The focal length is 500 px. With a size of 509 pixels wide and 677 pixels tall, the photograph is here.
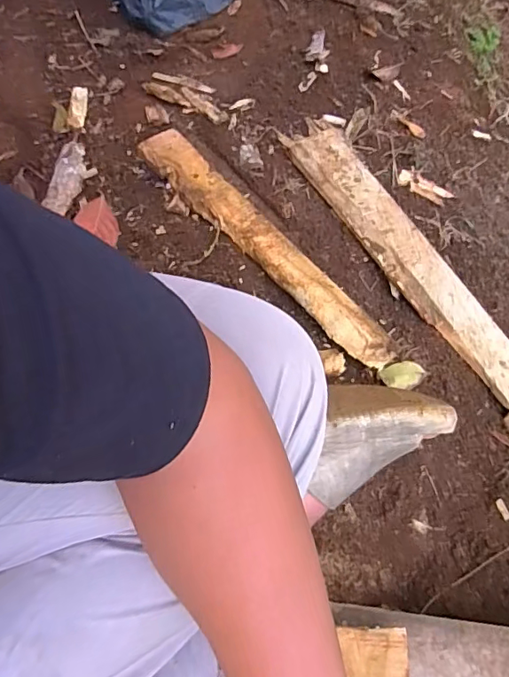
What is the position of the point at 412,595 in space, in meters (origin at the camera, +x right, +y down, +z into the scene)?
(0.164, 0.262, 0.513)

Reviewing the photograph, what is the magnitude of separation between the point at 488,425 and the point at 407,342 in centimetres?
14.4

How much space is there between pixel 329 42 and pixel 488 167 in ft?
1.23

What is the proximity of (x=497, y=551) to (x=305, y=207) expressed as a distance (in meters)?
0.49

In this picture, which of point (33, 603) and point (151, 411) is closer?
point (151, 411)

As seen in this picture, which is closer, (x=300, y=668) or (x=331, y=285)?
(x=300, y=668)

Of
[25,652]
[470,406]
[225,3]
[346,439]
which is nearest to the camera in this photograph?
[25,652]

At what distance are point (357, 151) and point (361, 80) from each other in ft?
0.63

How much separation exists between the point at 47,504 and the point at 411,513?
14.73 inches

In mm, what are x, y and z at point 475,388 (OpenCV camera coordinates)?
(285, 63, 623)

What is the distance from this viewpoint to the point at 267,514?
27.5cm

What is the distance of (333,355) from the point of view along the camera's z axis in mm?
599

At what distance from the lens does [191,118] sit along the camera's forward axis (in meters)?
0.76

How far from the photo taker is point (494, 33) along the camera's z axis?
1.55 meters

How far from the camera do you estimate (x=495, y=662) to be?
44.6cm

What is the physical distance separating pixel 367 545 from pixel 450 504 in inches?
4.41

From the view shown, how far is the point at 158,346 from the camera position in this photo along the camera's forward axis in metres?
0.23

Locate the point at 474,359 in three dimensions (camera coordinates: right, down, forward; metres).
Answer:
(0.290, 0.026, 0.634)

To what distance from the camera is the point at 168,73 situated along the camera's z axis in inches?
31.84

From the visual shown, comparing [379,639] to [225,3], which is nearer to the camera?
[379,639]

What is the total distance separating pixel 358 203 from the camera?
702 millimetres

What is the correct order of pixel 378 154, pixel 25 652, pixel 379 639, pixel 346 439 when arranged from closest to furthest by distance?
1. pixel 25 652
2. pixel 379 639
3. pixel 346 439
4. pixel 378 154

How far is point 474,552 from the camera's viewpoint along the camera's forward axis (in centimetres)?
54.2
